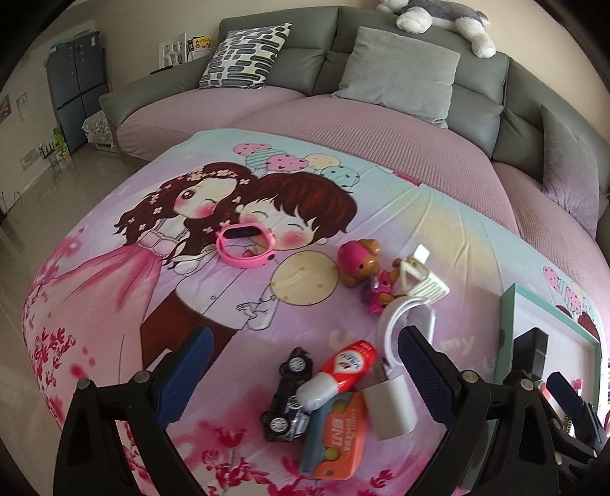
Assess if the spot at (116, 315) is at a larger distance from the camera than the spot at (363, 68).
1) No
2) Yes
1
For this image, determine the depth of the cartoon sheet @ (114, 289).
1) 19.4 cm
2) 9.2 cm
1
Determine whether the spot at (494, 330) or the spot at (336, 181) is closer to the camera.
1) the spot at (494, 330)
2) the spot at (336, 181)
1
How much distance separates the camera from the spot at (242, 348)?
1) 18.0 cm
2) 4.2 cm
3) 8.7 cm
1
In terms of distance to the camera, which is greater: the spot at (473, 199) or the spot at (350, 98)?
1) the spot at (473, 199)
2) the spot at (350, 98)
2
